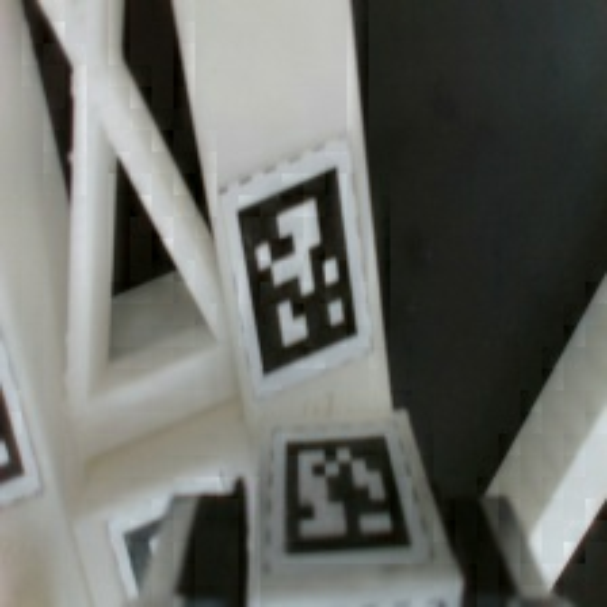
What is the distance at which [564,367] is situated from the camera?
0.642 feet

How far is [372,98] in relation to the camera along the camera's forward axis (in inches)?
6.90

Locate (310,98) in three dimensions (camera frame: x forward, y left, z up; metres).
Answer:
(0.085, 0.000, 0.022)

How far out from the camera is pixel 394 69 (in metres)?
0.174

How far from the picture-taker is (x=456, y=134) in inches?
7.09

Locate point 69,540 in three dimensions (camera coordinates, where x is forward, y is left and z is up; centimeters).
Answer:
(9.8, 5.4, -3.1)

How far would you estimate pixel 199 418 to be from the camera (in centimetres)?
10.4

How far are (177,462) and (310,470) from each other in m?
0.039

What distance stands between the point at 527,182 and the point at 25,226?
0.182m

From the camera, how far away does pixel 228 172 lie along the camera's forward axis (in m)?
0.087

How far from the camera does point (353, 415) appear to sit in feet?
0.319

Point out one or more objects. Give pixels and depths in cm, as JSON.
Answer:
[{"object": "tag", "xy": [288, 266], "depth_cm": 9.0}]

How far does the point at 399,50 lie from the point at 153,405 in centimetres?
12.4

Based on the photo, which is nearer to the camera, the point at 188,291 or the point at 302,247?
the point at 302,247

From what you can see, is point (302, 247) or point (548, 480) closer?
point (302, 247)

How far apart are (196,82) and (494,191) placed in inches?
5.69

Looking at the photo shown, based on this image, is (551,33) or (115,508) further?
(551,33)

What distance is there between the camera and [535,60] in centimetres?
17.7
